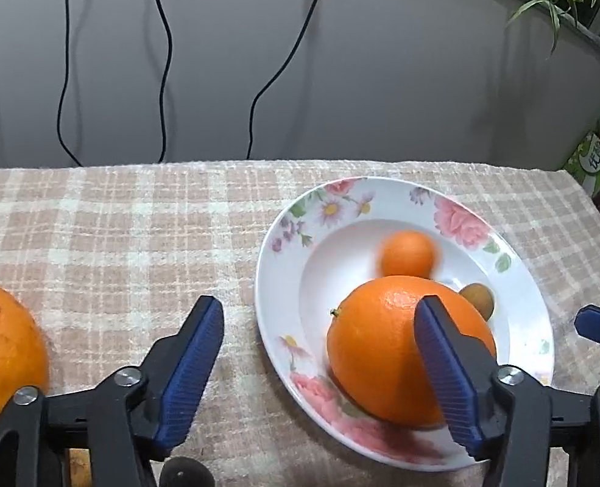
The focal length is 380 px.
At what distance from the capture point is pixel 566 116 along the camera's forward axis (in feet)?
1.95

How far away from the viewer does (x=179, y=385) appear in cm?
8.0

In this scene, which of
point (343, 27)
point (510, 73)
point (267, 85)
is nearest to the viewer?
point (343, 27)

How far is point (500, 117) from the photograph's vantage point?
1.812ft

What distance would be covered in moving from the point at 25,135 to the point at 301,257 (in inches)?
15.72

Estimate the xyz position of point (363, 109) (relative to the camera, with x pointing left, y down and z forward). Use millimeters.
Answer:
(-86, -180, 477)

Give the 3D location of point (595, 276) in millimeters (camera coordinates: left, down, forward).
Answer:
(-292, 42, 287)

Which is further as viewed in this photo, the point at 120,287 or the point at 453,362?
the point at 120,287

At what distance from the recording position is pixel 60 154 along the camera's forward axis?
1.300ft

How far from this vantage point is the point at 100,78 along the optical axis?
0.34 m

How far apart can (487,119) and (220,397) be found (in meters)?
0.59

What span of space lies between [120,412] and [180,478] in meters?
0.07

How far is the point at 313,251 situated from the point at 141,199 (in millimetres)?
114

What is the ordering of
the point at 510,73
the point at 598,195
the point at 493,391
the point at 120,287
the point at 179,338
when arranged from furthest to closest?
1. the point at 598,195
2. the point at 510,73
3. the point at 120,287
4. the point at 179,338
5. the point at 493,391

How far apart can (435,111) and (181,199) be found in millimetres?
429

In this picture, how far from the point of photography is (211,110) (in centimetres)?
42.0

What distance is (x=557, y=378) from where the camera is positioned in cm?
20.5

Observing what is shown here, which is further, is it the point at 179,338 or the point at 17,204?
the point at 17,204

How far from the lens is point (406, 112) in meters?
0.50

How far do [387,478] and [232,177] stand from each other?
210mm

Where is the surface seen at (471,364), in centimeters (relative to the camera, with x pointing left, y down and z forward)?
(-4.1, 3.0, 8.1)

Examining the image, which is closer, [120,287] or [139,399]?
[139,399]

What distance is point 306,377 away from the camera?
5.93 inches
